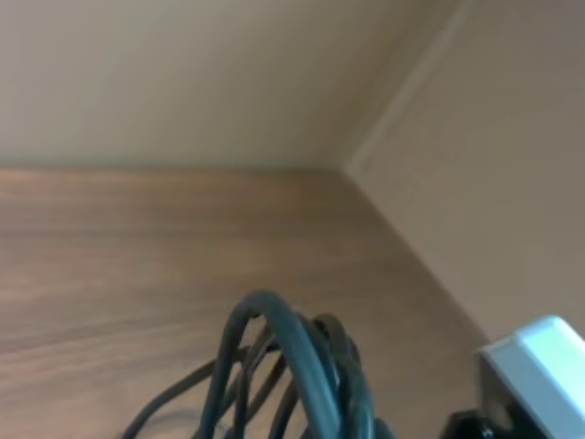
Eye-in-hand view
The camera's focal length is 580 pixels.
1. between the spot at pixel (564, 430) and the spot at pixel (501, 237) which is further from camera
the spot at pixel (501, 237)
2. How distant is the spot at pixel (457, 120) from the spot at pixel (178, 217) in centimetres? A rough figure will do. Don't use digits.
forty-eight centimetres
3. Find the distance between the spot at pixel (457, 120) and the camera. Use centimetres. A rough figure will do. Don't use digits.
ninety-three centimetres
4. Along the viewing direction, how far away is the spot at pixel (4, 13) in centimetres? A rough figure will do. Don't use digits.
fifty-seven centimetres
5. The spot at pixel (564, 382) further away than the spot at pixel (27, 68)? True or false?
false
6. Camera distance of the spot at pixel (178, 217) in centimetres? A rough figure will do. Don't use digits.
seventy-five centimetres
